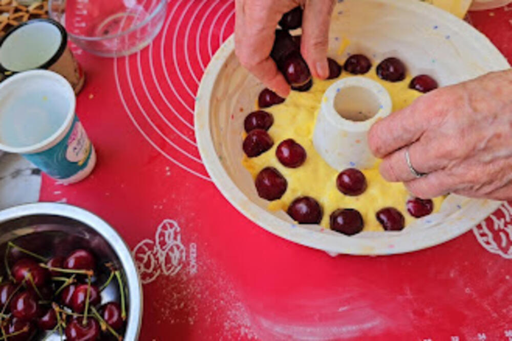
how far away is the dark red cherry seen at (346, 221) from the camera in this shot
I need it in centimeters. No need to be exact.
54cm.
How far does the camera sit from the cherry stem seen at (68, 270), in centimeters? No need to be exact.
53cm.
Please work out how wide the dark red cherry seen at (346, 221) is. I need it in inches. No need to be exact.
1in.
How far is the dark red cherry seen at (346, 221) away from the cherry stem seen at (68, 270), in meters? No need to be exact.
0.21m.
